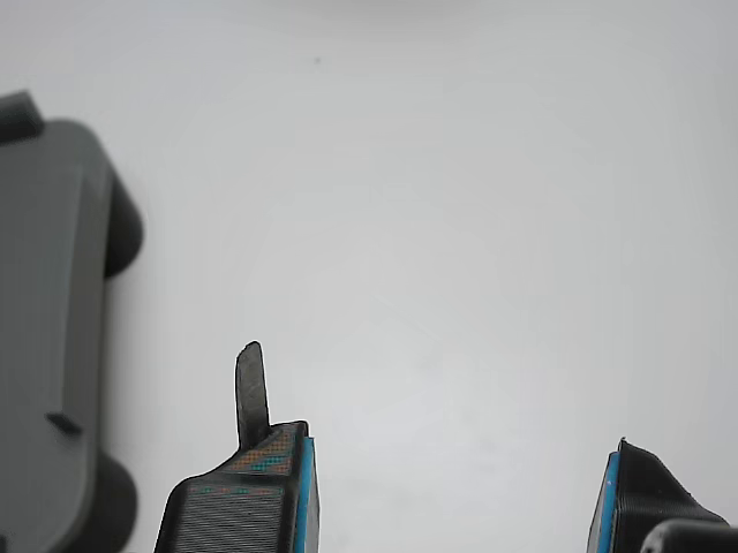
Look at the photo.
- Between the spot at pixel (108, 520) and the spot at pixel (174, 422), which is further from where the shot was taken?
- The spot at pixel (174, 422).
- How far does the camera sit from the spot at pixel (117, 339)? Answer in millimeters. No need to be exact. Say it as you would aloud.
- Three hundred two millimetres.
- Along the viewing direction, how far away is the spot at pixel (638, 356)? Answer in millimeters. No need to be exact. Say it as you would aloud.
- Two hundred eighty-seven millimetres.
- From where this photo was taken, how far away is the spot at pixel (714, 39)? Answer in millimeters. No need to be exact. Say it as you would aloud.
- Three hundred fifty-five millimetres.
